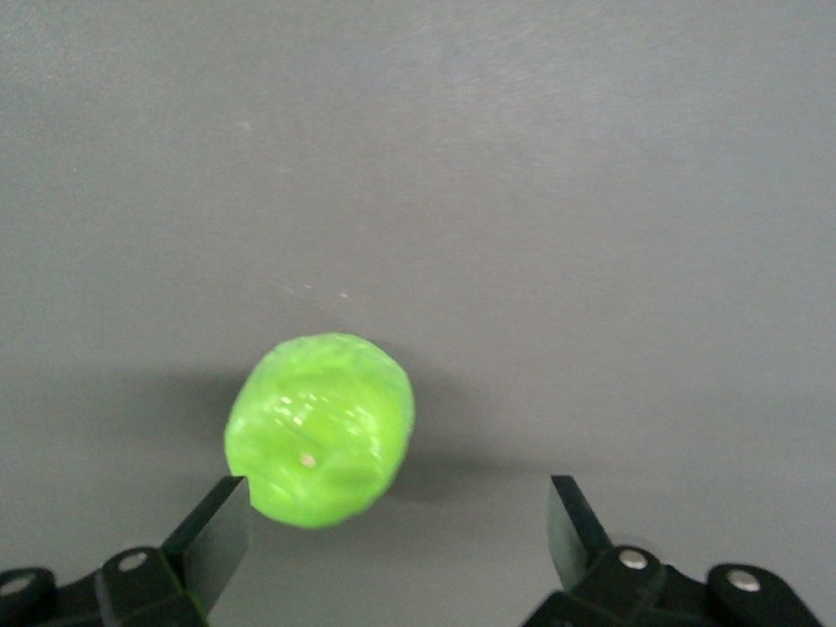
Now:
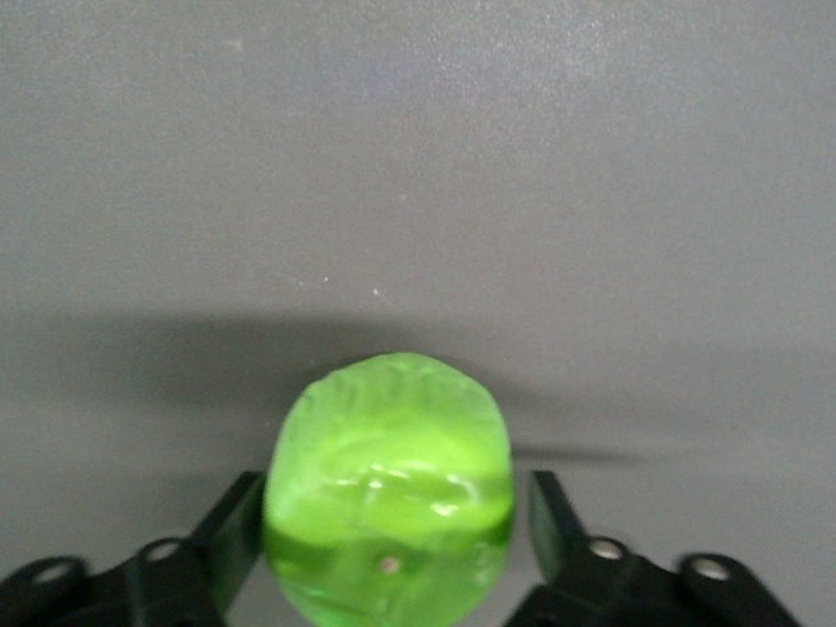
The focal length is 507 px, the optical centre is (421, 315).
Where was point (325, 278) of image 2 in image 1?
[305, 291]
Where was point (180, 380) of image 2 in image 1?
[199, 367]
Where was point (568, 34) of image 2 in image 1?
[470, 121]
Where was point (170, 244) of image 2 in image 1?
[195, 268]
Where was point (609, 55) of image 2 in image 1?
[499, 134]
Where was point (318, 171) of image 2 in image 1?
[299, 216]
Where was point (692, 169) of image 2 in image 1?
[565, 210]
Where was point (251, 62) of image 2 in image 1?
[253, 143]
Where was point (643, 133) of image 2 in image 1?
[527, 186]
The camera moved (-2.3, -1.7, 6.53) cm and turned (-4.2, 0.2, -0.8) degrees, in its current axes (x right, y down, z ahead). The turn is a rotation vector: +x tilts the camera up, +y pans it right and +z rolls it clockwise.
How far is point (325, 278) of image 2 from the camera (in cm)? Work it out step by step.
Same point in image 1: (305, 291)
Lens distortion: small
Corrected for the turn = (305, 291) rotated by (4.2, -0.2, 0.8) degrees = (303, 252)
Disparity in y = 252 - 278 = -26 px
Pixels from centre = 252 - 315 = -63 px
Depth = (focal length * move down - pixels from centre * move ahead) / disparity = (507 * (-1.7) - (-63) * 6.53) / (-26) = (-861.9 - (-411.39)) / (-26) = -450.51 / (-26) = 17.3 cm
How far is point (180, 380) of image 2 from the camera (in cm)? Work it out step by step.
Same point in image 1: (199, 367)
Lens distortion: small
Corrected for the turn = (199, 367) rotated by (4.2, -0.2, 0.8) degrees = (197, 327)
Disparity in y = 327 - 380 = -53 px
Pixels from centre = 327 - 315 = 12 px
Depth = (focal length * move down - pixels from centre * move ahead) / disparity = (507 * (-1.7) - 12 * 6.53) / (-53) = (-861.9 - 78.36) / (-53) = -940.26 / (-53) = 17.7 cm
